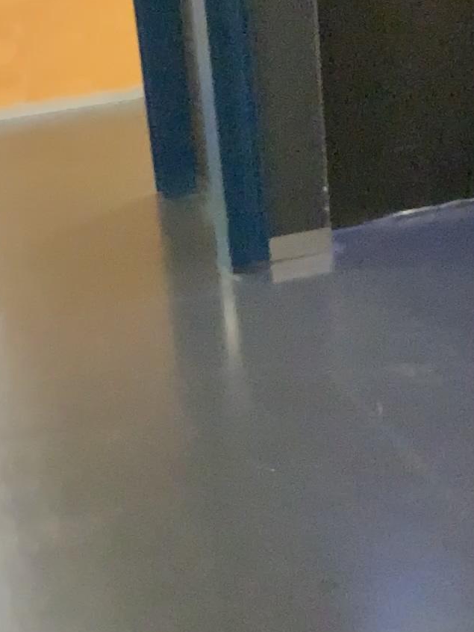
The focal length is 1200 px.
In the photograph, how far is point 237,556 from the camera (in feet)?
8.47

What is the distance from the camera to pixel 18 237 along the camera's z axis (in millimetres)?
4867

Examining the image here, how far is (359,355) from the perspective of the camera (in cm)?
349

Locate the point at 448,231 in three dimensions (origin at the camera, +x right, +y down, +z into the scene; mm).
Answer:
(779, -308, 4457)

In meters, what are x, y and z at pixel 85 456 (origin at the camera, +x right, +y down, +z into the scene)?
(-0.39, 0.36, 3.07)

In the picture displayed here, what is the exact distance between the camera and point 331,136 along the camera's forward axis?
446cm

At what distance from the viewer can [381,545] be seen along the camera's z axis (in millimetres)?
2560

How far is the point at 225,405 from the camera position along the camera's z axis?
129 inches

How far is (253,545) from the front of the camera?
2616mm

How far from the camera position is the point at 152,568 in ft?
8.43

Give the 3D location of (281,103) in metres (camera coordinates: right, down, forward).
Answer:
(0.15, -0.74, 4.17)

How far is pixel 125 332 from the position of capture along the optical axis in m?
3.83
